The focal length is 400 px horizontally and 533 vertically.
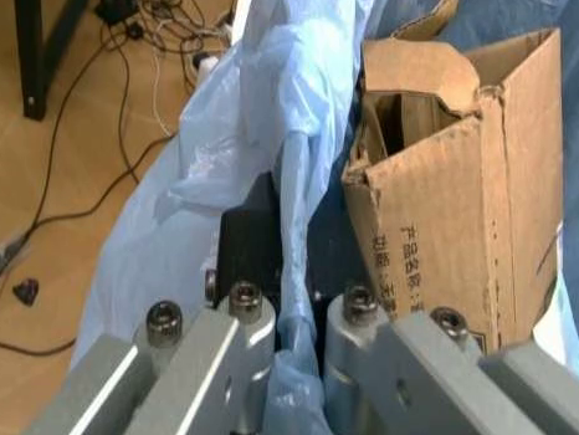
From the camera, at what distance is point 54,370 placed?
32.95 inches

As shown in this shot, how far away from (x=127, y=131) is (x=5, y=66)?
420mm

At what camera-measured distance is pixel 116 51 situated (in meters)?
1.401

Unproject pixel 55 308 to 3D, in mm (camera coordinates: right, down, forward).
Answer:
(-552, 162, 898)

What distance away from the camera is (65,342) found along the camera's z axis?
87.2 centimetres

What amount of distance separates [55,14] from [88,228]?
2.444ft

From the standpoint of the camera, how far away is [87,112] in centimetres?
121.5

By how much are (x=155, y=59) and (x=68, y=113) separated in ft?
1.292

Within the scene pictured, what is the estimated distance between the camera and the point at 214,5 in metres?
1.805

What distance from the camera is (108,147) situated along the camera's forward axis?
118.2cm

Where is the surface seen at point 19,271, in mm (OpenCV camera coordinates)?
(-650, 99, 905)

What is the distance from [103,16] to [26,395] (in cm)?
109.4

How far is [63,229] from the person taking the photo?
1.000 metres

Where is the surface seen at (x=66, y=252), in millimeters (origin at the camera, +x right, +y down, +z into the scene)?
(-570, 69, 974)

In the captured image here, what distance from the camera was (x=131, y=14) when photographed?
4.972ft

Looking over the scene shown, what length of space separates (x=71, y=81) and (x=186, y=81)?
0.402 meters

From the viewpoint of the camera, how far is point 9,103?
1.119 m
